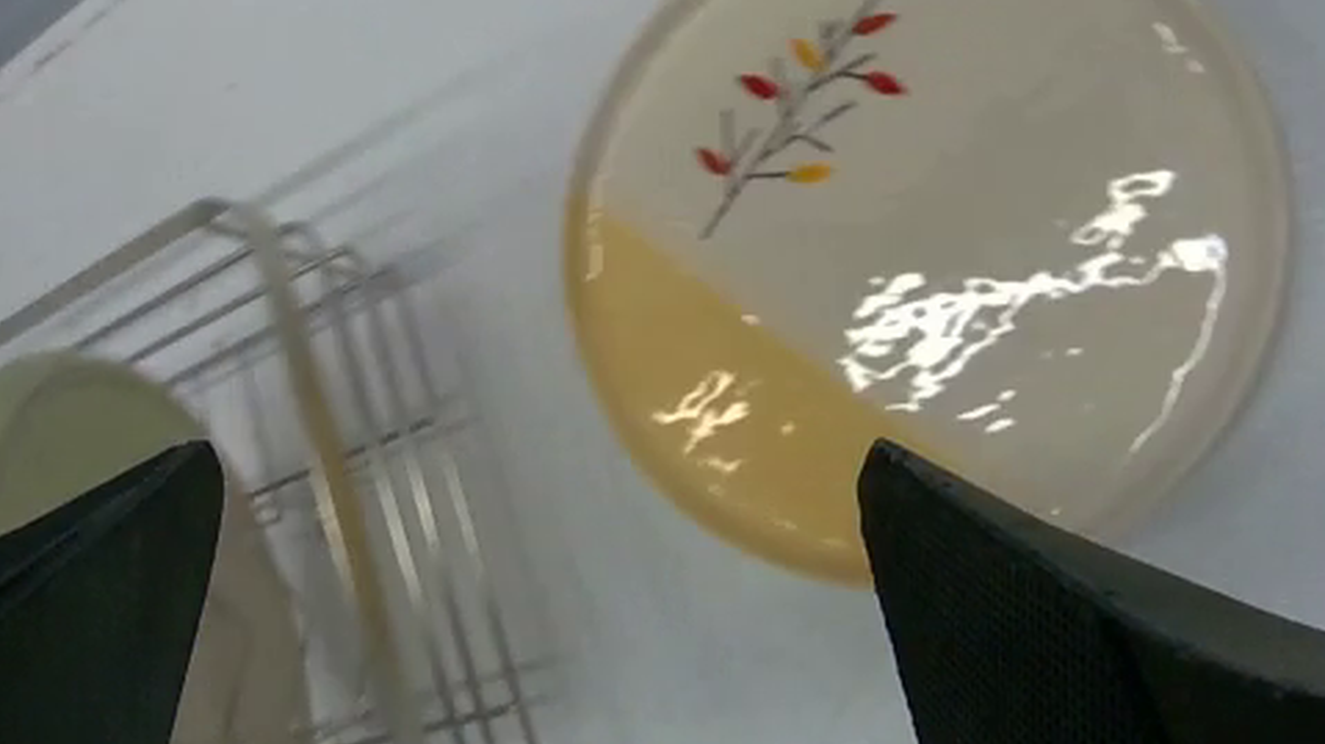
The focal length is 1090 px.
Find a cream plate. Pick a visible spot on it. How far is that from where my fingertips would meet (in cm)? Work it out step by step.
Where the fingertips would meet: at (531, 430), depth ~ 14.9 cm
Cream plate: at (936, 183), depth ~ 32.8 cm
Ahead = object depth - fingertip depth = 32.8 - 14.9 = 17.9 cm
Right of the fingertips ~ 12.1 cm
Down from the fingertips ~ -5.3 cm
Straight-line distance = sqrt(ahead**2 + right**2 + down**2) = sqrt(17.9**2 + 12.1**2 + (-5.3)**2) = 22.2 cm
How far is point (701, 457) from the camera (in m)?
0.348
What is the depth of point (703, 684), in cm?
37.7
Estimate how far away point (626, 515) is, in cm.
39.5
